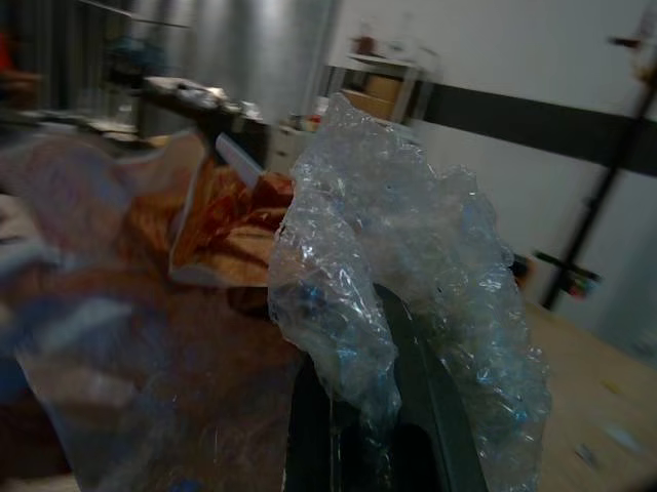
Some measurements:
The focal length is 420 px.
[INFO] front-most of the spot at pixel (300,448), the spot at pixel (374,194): spot at pixel (300,448)
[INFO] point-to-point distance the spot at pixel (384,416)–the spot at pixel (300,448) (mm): 14
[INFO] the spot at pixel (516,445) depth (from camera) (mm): 92
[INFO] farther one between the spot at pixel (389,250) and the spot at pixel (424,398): spot at pixel (389,250)
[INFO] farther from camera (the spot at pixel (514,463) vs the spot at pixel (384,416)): spot at pixel (514,463)
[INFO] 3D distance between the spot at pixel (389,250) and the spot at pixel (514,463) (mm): 55
